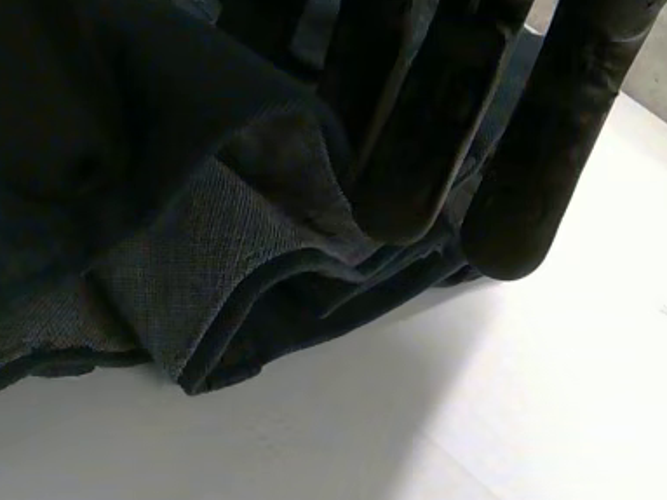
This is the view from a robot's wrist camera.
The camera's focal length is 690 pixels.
Looking at this photo, is the surface at x=448, y=378 or the surface at x=660, y=141 farther from where the picture was taken?
That's the surface at x=660, y=141.

Looking at this photo, is the surface at x=582, y=326 or the surface at x=573, y=425 farther from where the picture was taken?
That's the surface at x=582, y=326.

Looking at this photo, is the surface at x=608, y=321 or the surface at x=387, y=335 farther from where the picture was taken?
That's the surface at x=608, y=321.

Quick check: how far is the surface at x=387, y=335 from the surface at x=424, y=417?
I'd say 0.025 m.

What's the camera depth reading for the surface at x=424, y=417?
It's about 0.175 m away.

